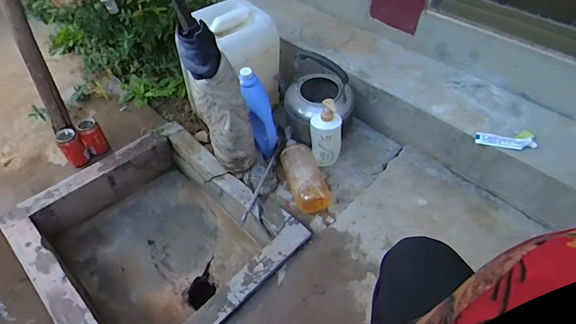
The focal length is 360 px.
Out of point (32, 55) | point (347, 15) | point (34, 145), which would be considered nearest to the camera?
point (32, 55)

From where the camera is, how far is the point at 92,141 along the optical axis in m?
1.176

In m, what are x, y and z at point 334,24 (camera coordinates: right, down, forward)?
(0.190, -0.561, 1.461)

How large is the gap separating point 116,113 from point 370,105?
948mm

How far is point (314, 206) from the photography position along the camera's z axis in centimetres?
105.7

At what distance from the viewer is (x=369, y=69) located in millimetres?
1282

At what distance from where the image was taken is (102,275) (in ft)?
3.367

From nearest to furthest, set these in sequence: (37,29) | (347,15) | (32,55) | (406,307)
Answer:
1. (406,307)
2. (32,55)
3. (347,15)
4. (37,29)

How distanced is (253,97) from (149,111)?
562 mm

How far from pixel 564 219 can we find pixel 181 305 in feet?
3.523

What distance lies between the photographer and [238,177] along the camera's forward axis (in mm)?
1109

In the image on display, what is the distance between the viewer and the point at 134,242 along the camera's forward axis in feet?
3.664

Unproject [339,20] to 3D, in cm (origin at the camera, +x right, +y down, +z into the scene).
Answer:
(20.9, -57.7, 144.9)

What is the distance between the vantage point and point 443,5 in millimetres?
1210

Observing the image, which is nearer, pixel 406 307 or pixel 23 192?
pixel 406 307

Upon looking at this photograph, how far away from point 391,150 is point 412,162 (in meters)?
0.081

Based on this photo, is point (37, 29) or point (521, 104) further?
point (37, 29)

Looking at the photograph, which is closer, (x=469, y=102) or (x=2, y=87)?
(x=469, y=102)

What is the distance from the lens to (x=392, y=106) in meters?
1.187

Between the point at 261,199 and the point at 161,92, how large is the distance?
2.421 feet

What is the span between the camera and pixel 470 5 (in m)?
1.146

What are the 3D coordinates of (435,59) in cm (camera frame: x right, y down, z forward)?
(51.3, -35.8, 124.5)

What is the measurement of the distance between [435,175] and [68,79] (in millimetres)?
1498
